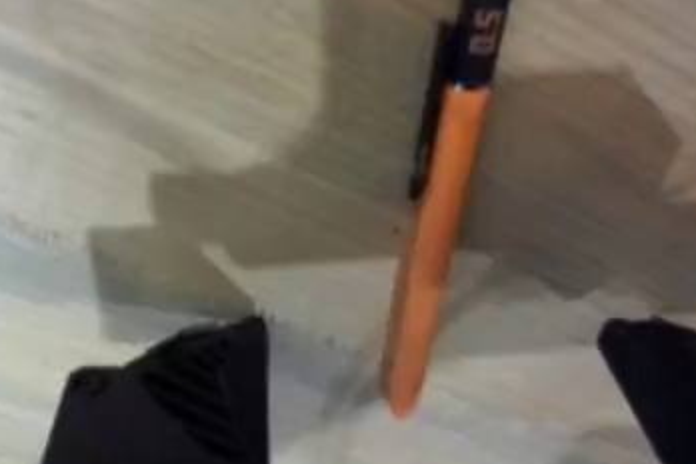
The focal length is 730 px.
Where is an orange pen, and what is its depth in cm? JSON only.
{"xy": [467, 51], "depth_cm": 15.7}
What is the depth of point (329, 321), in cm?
21.5
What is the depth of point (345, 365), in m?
0.227
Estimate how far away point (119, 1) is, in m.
0.153
